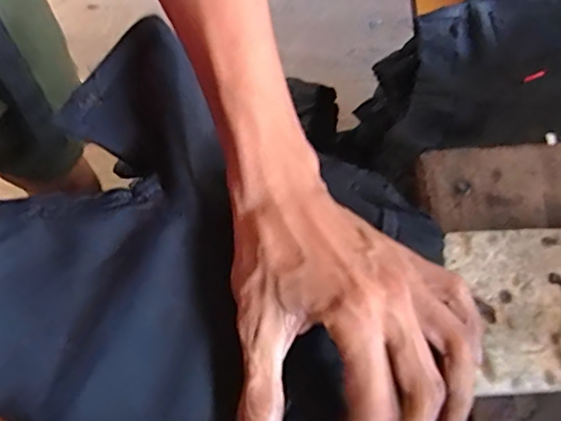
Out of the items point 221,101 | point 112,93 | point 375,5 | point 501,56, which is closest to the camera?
point 221,101

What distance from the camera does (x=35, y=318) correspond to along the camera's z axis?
30.3 cm

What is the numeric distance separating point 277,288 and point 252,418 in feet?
0.20

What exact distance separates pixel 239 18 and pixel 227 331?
17.1 centimetres

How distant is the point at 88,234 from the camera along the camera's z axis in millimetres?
319

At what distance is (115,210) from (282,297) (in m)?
0.12

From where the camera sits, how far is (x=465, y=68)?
2.209 ft

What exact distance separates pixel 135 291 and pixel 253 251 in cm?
7.4

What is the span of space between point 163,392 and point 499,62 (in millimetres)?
582

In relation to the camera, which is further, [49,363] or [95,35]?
[95,35]

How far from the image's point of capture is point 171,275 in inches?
12.14

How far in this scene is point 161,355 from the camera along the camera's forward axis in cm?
29.7

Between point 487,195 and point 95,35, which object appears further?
point 95,35

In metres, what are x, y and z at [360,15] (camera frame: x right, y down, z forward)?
(0.238, -0.577, 1.516)

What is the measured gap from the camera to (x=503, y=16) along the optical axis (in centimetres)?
69.7

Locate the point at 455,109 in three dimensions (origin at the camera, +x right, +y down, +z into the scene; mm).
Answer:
(204, -117, 597)

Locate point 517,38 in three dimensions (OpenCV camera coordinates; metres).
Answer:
(0.321, -0.232, 0.679)

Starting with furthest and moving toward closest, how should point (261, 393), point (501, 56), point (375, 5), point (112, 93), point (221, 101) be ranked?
point (375, 5) → point (501, 56) → point (112, 93) → point (221, 101) → point (261, 393)

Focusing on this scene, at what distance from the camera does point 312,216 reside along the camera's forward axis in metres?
0.28

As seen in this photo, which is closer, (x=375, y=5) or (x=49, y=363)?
(x=49, y=363)

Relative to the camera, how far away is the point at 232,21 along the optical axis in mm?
291

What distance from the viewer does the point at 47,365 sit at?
0.29 metres

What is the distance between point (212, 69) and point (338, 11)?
1372 millimetres
